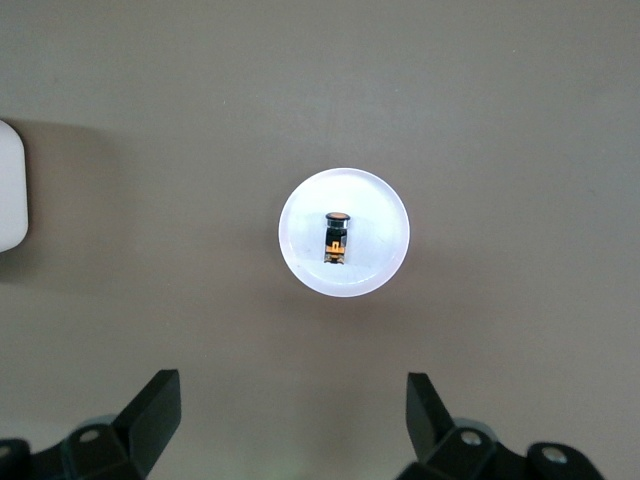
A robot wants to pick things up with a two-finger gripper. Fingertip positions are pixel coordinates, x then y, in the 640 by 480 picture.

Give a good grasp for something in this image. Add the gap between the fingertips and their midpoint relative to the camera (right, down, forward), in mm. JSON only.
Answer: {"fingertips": [[347, 161], [348, 186]], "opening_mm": 35, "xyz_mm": [36, -95, 548]}

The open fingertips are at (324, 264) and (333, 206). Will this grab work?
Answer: Yes

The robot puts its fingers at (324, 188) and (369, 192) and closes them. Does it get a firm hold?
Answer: No

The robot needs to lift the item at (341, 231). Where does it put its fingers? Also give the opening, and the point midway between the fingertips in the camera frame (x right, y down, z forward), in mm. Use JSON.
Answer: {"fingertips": [[319, 235], [353, 237]], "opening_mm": 48, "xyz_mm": [20, -7, 559]}

